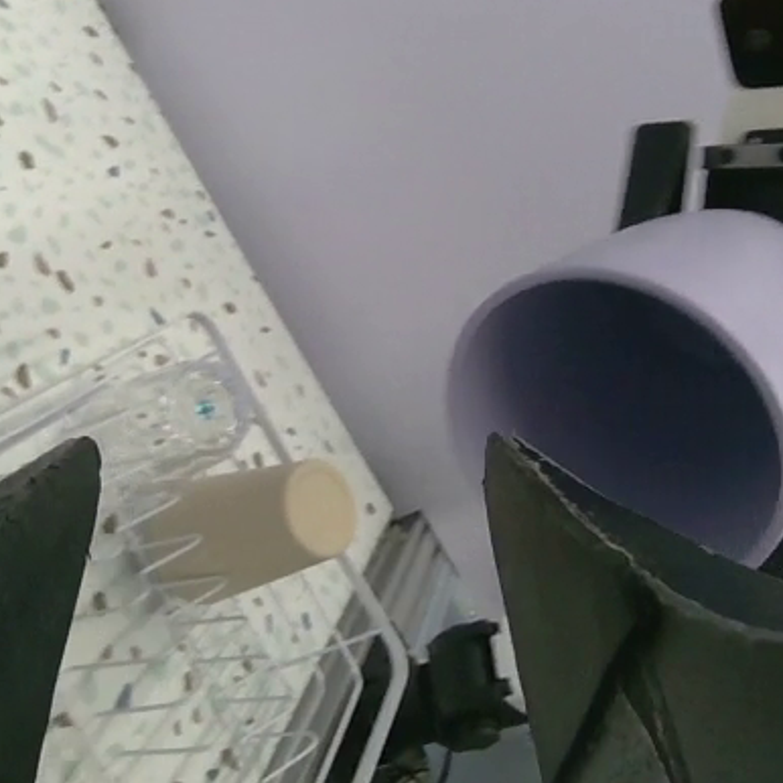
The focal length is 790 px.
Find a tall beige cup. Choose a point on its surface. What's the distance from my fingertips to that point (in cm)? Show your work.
Where the fingertips would meet: at (293, 443), depth ≈ 14.8 cm
Tall beige cup: at (276, 520), depth ≈ 46.3 cm
Forward = object depth - fingertip depth = 46.3 - 14.8 = 31.5 cm
Right of the fingertips ≈ -2.7 cm
Down from the fingertips ≈ 9.7 cm
Distance = √(forward² + right² + down²) = √(31.5² + (-2.7)² + 9.7²) = 33.1 cm
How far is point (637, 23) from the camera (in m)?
0.764
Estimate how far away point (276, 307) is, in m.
0.953
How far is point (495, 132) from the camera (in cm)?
83.1
